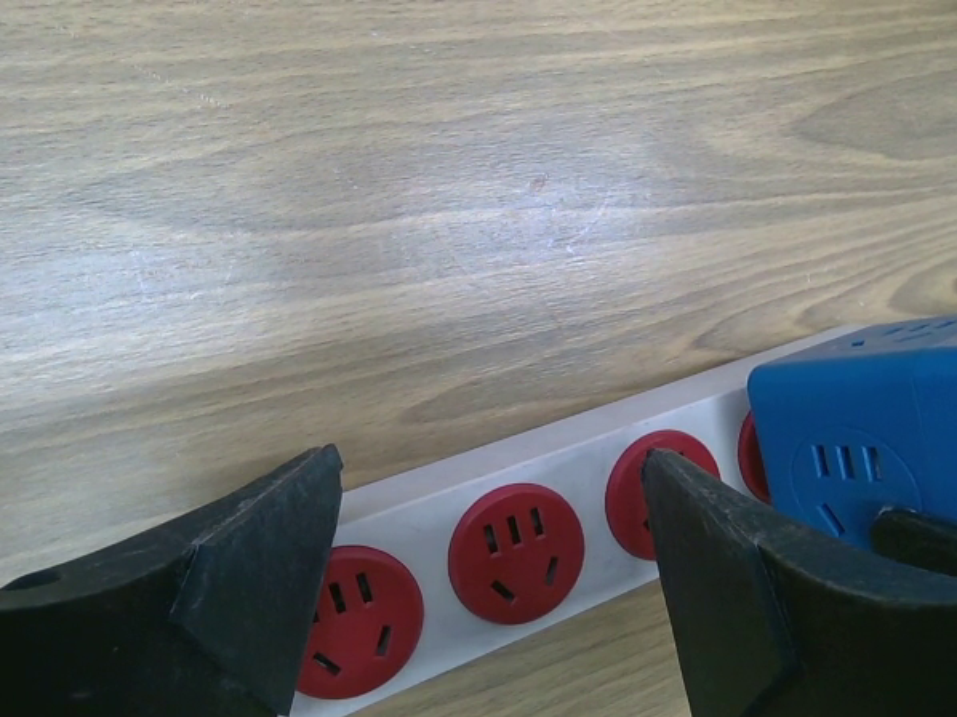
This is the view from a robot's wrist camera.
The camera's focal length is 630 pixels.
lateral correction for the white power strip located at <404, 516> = Left.
